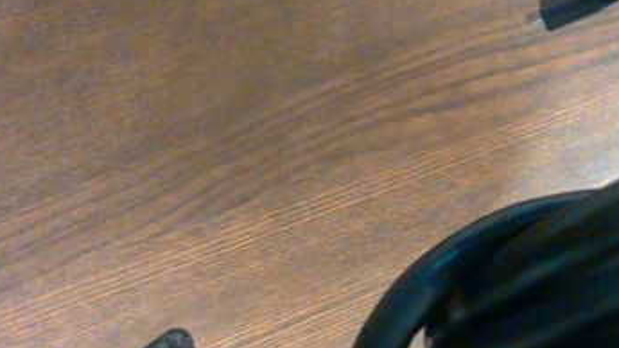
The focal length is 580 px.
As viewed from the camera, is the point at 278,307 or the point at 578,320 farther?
the point at 278,307

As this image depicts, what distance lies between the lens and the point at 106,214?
281mm

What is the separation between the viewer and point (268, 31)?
0.287 m

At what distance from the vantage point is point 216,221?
0.283 meters

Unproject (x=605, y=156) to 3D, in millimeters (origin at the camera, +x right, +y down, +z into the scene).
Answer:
(158, -9, 294)

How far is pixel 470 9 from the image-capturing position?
293mm

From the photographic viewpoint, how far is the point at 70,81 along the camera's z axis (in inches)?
11.11

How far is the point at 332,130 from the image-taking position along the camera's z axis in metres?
0.287

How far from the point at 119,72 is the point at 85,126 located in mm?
29

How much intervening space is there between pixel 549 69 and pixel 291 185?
0.148 metres

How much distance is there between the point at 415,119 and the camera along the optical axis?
28.9 centimetres

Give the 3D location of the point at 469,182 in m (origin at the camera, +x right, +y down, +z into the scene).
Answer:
(0.082, 0.004, 0.290)

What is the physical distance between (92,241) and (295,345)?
10.5cm

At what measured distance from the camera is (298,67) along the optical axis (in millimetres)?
287

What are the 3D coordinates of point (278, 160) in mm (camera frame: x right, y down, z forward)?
(-14, -7, 285)

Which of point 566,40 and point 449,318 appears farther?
point 566,40

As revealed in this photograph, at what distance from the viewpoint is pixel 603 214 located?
0.271ft

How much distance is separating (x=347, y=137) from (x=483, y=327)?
0.201 meters

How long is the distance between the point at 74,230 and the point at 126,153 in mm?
42

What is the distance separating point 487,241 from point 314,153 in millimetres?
194

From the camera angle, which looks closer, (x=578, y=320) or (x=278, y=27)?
(x=578, y=320)
